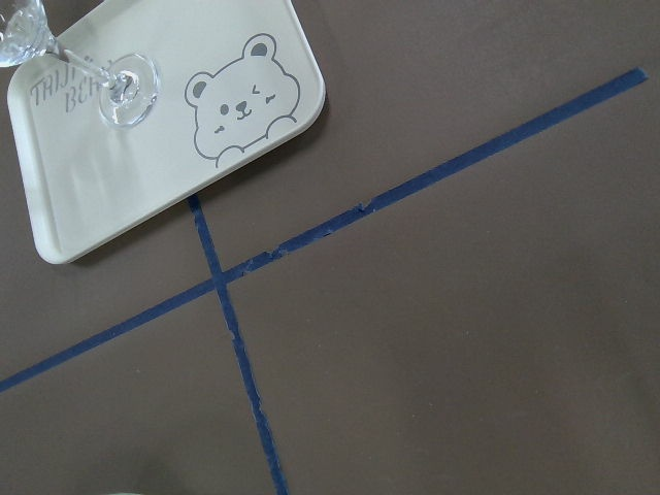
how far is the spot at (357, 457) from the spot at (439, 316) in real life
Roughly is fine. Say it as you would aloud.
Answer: one hundred twelve millimetres
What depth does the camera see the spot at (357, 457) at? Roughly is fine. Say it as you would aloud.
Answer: three hundred twenty-five millimetres
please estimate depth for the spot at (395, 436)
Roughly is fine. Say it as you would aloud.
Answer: three hundred seventeen millimetres
